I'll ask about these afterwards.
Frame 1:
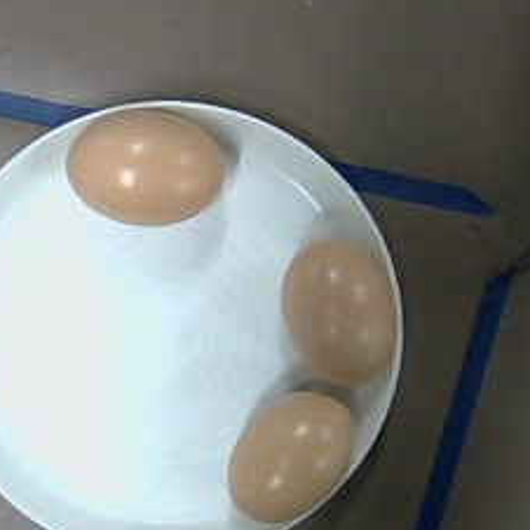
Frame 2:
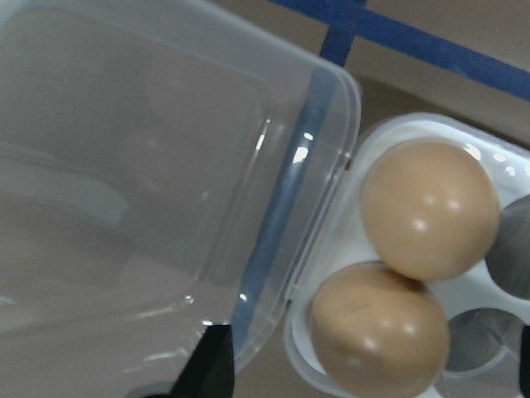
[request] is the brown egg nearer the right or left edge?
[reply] right
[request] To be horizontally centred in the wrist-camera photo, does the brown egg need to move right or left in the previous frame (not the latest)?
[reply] right
